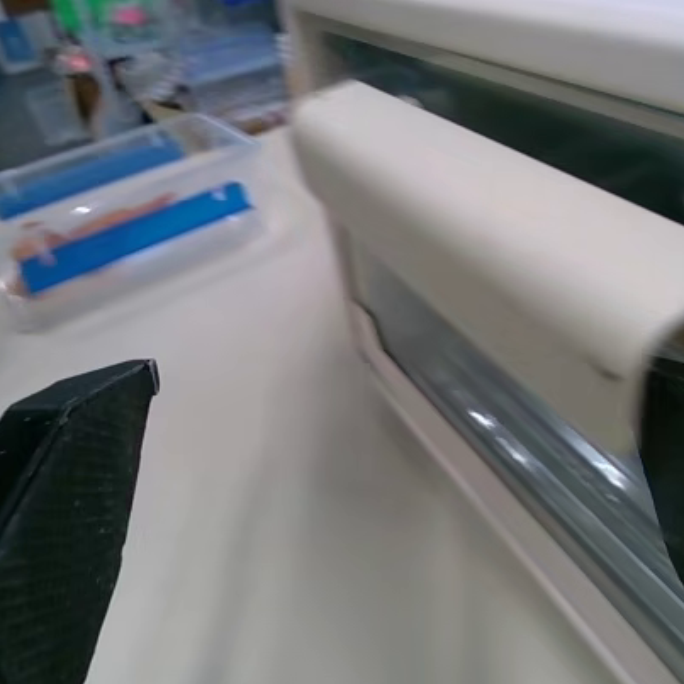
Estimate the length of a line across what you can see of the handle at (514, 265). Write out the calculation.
Real size ≈ 3.3 cm
Edges: (479, 348), (556, 170)
Apparent size = sqrt((556 - 479)^2 + (348 - 170)^2) = 194 px
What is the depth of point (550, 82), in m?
0.13
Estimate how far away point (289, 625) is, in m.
0.23
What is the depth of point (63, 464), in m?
0.07
